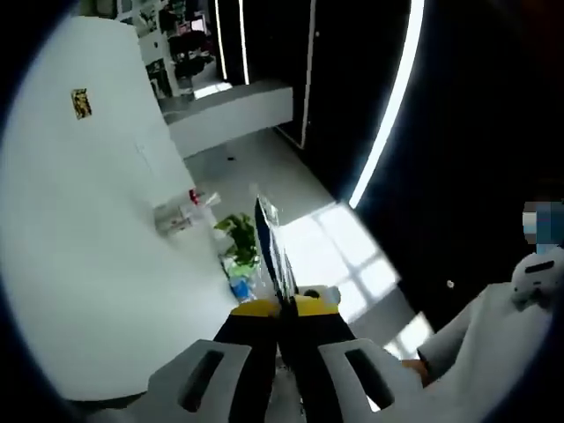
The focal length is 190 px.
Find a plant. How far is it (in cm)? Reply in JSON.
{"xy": [240, 228], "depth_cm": 116.0}
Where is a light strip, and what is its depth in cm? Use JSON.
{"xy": [245, 75], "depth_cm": 405.1}
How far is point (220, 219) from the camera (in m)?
2.834
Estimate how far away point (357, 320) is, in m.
2.133
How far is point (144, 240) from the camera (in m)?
0.309
